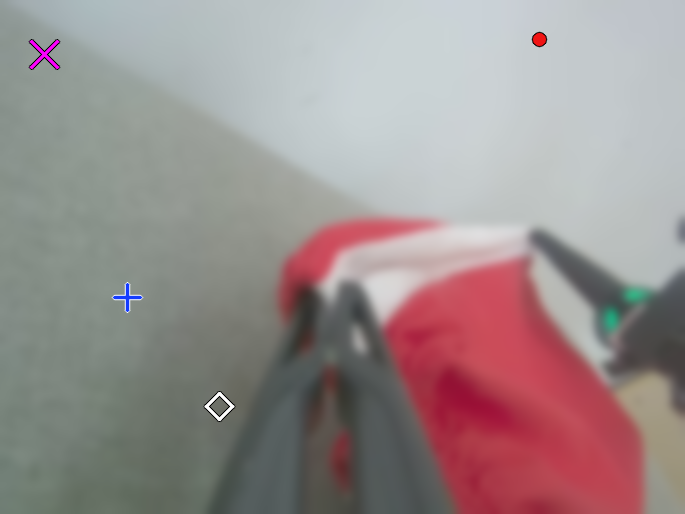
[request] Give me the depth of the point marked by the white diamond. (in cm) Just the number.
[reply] 13.8
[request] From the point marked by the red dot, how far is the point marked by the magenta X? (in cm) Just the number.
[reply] 45.0
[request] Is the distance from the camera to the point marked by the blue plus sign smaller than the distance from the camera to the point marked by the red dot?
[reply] Yes.
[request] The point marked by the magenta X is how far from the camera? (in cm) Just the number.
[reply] 20.1
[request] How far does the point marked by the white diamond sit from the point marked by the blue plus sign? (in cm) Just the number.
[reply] 4.5
